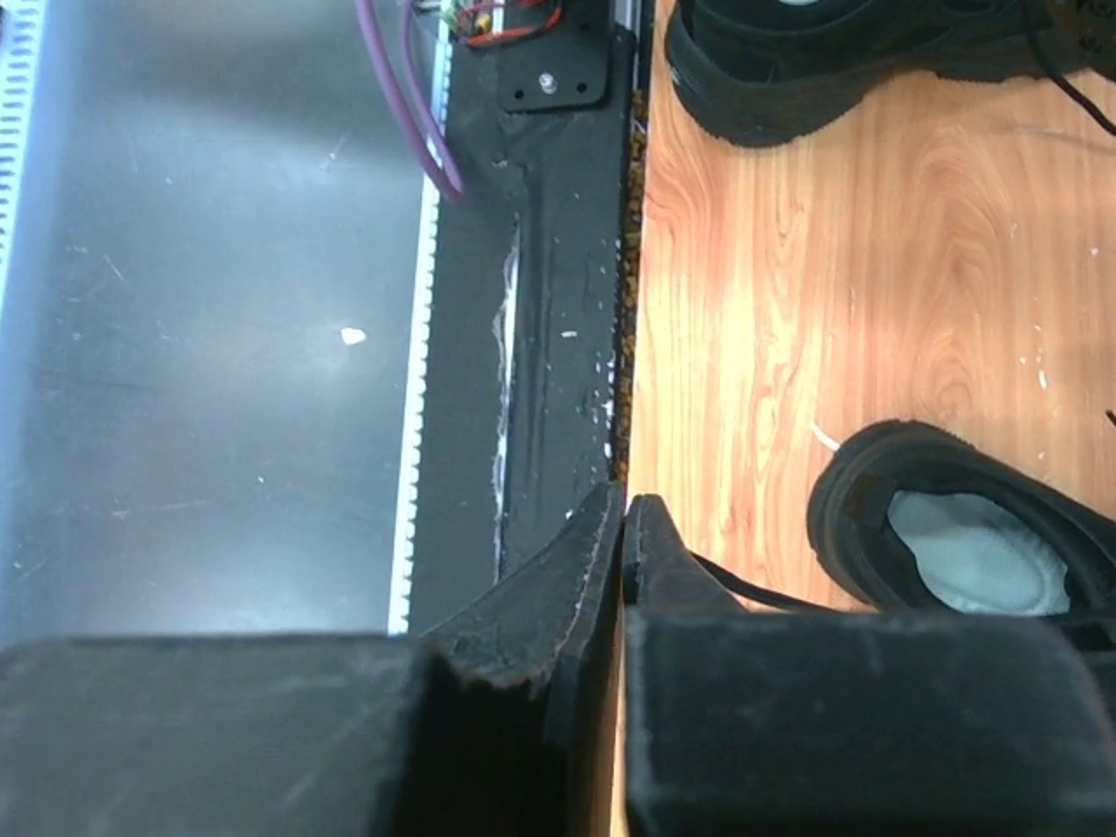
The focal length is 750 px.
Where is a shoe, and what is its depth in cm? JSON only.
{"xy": [780, 61], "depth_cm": 35.7}
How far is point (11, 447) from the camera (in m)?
0.516
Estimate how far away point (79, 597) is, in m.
0.486
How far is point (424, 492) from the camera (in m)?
0.437
